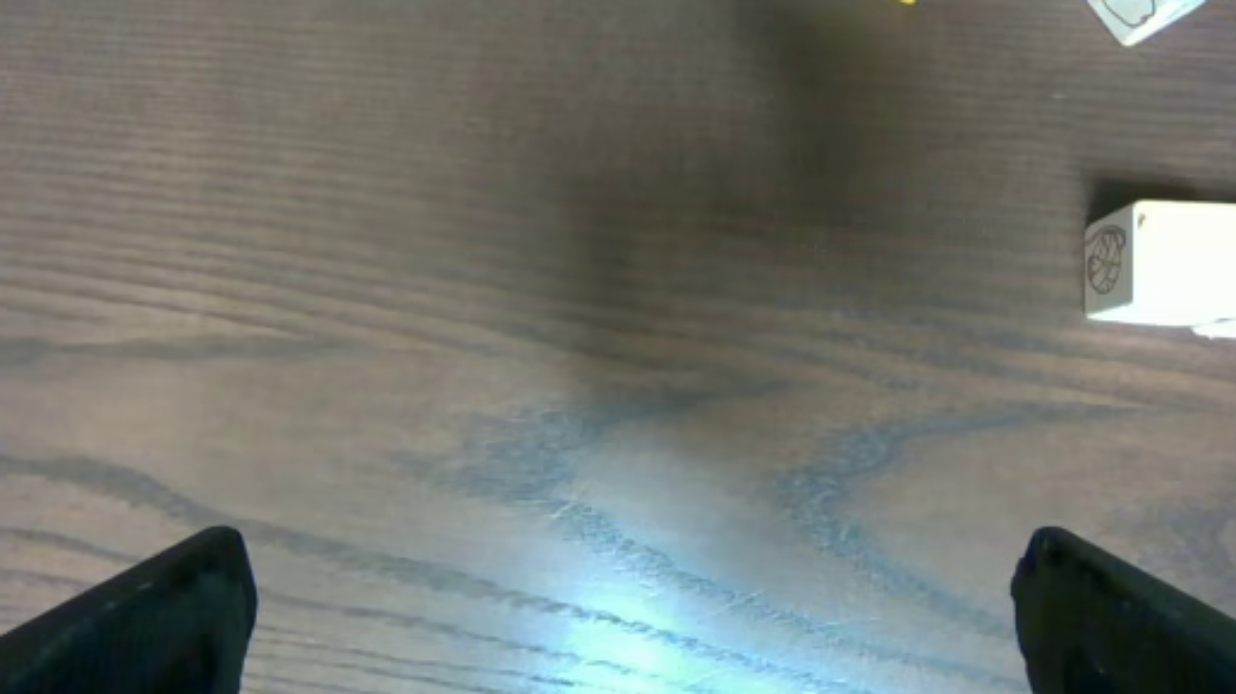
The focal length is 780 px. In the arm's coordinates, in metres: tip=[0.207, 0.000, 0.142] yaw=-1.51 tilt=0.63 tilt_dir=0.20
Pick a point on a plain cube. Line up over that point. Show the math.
Plain cube: at (1172, 264)
Going straight down, the gripper lands at: (670, 488)
Gap right in the picture: about 0.136 m
Gap up in the picture: about 0.063 m
Picture right, in the arm's axes = (cos(yaw), sin(yaw)) = (cos(-1.51), sin(-1.51)) = (0.061, -0.998)
Picture up, in the arm's axes = (-sin(yaw), cos(yaw)) = (0.998, 0.061)
Move = gap right * picture right + gap up * picture up = 0.136 * (0.061, -0.998) + 0.063 * (0.998, 0.061) = (0.071, -0.132) m
Goal = tip + move = (0.207, 0.000) + (0.071, -0.132) = (0.278, -0.132) m
Length of the move = sqrt(0.071^2 + (-0.132)^2) = 0.150 m
Lined up to begin with (within 0.02 m)? 0.150 >= 0.02, so no
